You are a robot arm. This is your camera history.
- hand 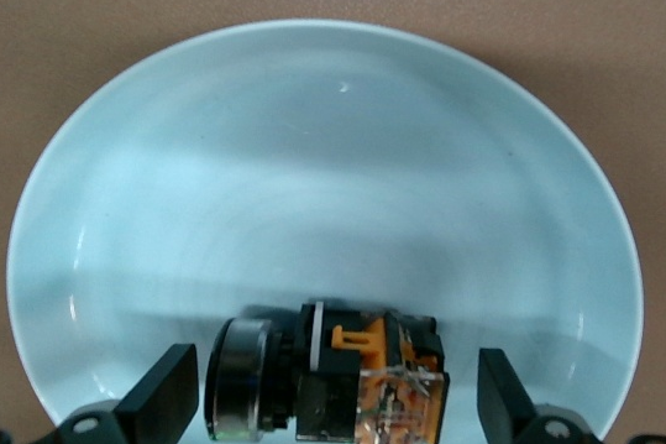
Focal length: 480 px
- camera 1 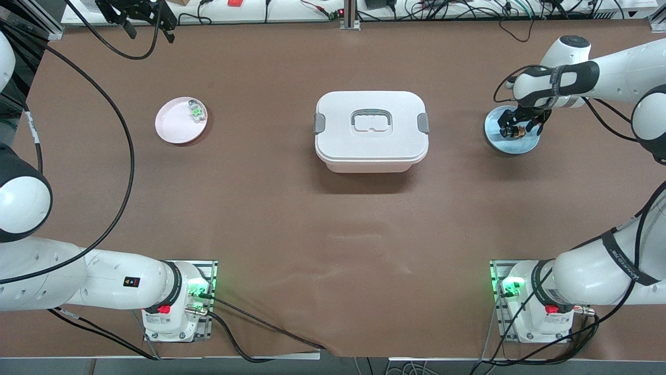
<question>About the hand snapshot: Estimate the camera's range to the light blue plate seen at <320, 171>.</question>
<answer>About 14.3 cm from the camera.</answer>
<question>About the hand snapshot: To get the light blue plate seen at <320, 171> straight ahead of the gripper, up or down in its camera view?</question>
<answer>Up from the camera's view.</answer>
